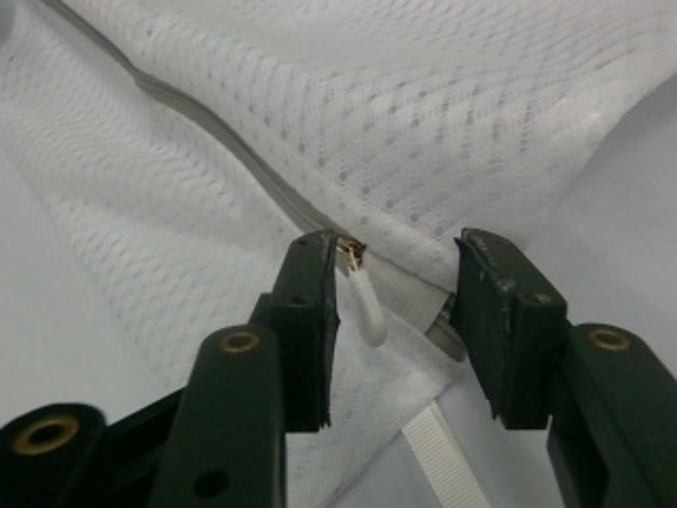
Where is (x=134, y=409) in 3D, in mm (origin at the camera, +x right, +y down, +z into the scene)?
(-58, 44, 135)

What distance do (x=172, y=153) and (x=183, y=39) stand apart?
4.5 cm

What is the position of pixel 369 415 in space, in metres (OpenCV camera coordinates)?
(0.008, 0.041, 0.115)

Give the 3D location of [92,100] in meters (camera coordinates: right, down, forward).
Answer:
(-0.113, -0.071, 0.219)

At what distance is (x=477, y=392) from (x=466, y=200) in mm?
49

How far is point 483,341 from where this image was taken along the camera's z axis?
3.31 inches

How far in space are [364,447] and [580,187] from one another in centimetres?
9.5

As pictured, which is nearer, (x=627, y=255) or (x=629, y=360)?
(x=629, y=360)

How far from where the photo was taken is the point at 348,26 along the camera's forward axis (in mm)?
175

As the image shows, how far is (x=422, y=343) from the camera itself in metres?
0.11

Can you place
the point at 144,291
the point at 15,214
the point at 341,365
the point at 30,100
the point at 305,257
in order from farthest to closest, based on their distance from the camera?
the point at 30,100 → the point at 15,214 → the point at 144,291 → the point at 341,365 → the point at 305,257

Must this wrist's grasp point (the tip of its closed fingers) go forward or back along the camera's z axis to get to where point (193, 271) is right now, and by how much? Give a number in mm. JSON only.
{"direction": "forward", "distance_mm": 41}

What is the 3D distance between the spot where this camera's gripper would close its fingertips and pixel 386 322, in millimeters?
12

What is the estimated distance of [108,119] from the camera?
0.21 metres

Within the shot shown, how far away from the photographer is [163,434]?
0.07 m

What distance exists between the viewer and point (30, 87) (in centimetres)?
24.0

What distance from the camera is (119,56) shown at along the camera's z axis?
0.22 meters

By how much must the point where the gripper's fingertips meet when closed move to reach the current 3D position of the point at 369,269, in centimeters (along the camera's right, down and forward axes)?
(-0.9, -0.2, 1.1)

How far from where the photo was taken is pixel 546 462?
107 millimetres

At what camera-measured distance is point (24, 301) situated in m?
0.18

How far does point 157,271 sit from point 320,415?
0.10 m

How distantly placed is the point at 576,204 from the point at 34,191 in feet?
0.69

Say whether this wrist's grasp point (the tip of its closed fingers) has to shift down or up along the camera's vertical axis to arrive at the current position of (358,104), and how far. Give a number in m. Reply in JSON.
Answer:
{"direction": "up", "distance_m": 0.050}

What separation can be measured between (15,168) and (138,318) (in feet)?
0.36

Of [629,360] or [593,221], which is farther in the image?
[593,221]

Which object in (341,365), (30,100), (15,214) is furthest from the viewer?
(30,100)

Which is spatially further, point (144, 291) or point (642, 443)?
point (144, 291)
